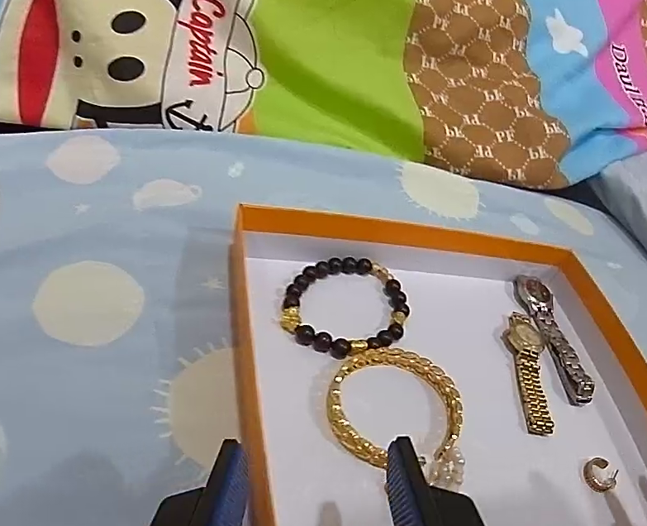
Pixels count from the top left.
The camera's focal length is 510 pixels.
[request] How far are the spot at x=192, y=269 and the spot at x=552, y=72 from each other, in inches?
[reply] The distance is about 16.8 in.
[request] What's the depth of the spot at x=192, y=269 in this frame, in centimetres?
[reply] Close to 23.5 cm.
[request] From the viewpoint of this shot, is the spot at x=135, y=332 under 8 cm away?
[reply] no
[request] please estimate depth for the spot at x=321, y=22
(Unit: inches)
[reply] Roughly 15.1 in from the viewpoint.
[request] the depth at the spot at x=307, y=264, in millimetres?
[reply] Depth: 258 mm.
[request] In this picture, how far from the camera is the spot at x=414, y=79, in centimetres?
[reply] 42.2 cm, roughly.
